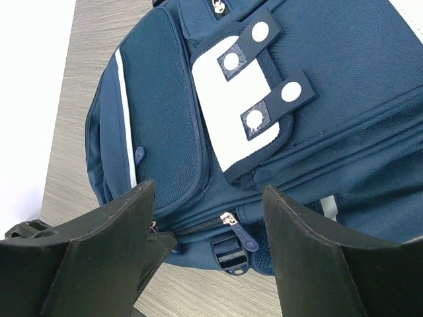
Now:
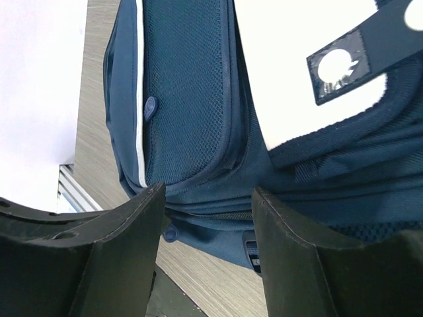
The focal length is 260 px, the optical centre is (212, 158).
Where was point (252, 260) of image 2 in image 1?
[219, 258]
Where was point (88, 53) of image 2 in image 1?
[62, 115]
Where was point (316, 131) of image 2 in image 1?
[249, 155]
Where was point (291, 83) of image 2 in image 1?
[233, 129]
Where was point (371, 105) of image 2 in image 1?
[274, 138]
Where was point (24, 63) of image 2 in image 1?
out of view
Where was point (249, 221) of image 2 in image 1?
[216, 227]
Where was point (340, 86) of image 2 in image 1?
[258, 129]
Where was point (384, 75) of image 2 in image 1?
[277, 122]
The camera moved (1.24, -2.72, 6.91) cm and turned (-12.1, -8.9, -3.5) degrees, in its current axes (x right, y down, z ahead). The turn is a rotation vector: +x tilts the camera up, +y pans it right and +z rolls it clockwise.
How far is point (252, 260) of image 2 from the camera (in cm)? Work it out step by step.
In image 1: (219, 258)
Lens distortion: small
With the camera's turn undone = (219, 258) rotated by (12.1, 8.9, 3.5) degrees = (254, 201)
Shift in y = 201 - 260 = -59 px
Pixels from centre = 201 - 158 = 43 px
Depth = (focal length * move down - pixels from centre * move ahead) / shift = (260 * (-2.72) - 43 * 6.91) / (-59) = (-707.2 - 297.13) / (-59) = -1004.33 / (-59) = 17.0 cm
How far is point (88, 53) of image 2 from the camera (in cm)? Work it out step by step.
In image 1: (62, 115)
Lens distortion: small
With the camera's turn undone = (62, 115) rotated by (12.1, 8.9, 3.5) degrees = (109, 53)
Shift in x = 109 - 88 = 21 px
Pixels from centre = 109 - 212 = -103 px
Depth = (focal length * move right - pixels from centre * move ahead) / shift = (260 * 1.24 - (-103) * 6.91) / 21 = (322.4 - (-711.73)) / 21 = 1034.13 / 21 = 49.2 cm
